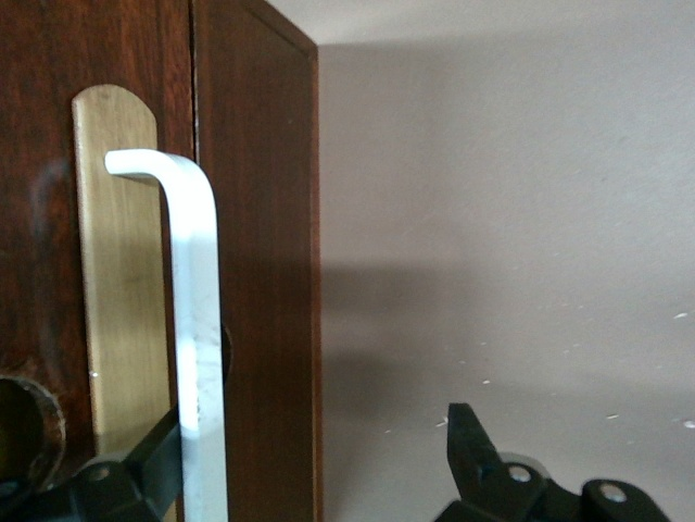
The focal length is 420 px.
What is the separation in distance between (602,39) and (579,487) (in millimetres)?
236

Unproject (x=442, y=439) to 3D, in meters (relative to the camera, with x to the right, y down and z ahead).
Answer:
(0.057, 0.109, 0.262)

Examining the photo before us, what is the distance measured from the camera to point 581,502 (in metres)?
0.098

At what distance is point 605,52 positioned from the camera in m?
0.208

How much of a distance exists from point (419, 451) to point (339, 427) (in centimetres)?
5.7

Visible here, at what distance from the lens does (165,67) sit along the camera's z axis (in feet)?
0.518

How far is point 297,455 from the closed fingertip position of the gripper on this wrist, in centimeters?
11.6

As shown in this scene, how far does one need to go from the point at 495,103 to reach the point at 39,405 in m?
0.241

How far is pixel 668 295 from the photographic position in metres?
0.207

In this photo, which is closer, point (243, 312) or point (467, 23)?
point (243, 312)

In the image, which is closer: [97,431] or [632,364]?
[97,431]

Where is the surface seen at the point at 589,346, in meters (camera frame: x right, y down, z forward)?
(0.127, 0.043, 0.223)

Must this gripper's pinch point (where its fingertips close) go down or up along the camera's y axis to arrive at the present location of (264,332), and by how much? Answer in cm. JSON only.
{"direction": "up", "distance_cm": 2.7}

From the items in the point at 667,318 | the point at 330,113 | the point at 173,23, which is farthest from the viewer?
the point at 330,113

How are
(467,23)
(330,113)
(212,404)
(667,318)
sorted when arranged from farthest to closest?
1. (330,113)
2. (467,23)
3. (667,318)
4. (212,404)

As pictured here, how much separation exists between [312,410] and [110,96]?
217 mm

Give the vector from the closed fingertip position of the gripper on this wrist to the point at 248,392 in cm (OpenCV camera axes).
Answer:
(-4.2, 0.2, 4.9)

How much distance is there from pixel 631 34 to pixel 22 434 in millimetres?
295

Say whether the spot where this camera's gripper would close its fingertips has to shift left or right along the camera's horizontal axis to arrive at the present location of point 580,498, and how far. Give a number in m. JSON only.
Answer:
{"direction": "right", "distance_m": 0.065}

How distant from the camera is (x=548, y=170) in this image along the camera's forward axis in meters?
0.223

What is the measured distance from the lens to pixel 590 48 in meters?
0.211

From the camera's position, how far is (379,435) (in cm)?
27.8

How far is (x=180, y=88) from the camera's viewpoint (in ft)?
0.542

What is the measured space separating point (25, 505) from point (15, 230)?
0.070 m

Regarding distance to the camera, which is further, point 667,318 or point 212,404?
point 667,318

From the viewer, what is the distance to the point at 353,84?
0.263 meters

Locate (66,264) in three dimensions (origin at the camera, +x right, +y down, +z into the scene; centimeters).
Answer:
(-8.6, 0.0, 12.7)
